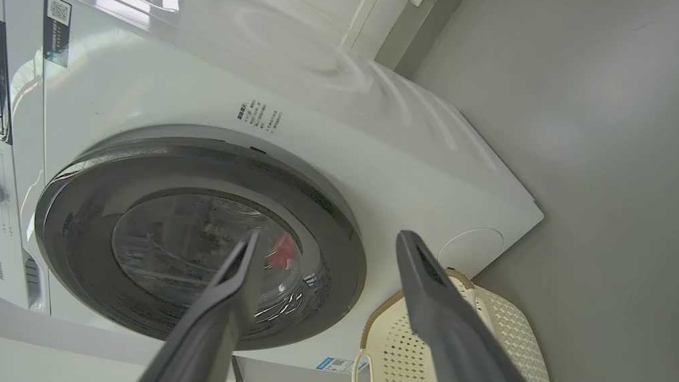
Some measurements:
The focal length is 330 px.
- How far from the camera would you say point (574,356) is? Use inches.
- 17.4 inches.
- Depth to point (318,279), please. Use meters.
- 0.532 meters.
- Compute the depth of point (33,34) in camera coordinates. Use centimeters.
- 29.7 centimeters.
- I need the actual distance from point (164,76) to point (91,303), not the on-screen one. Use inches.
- 15.9 inches.
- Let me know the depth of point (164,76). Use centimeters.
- 33.6 centimeters.
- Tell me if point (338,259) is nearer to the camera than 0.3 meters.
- No.
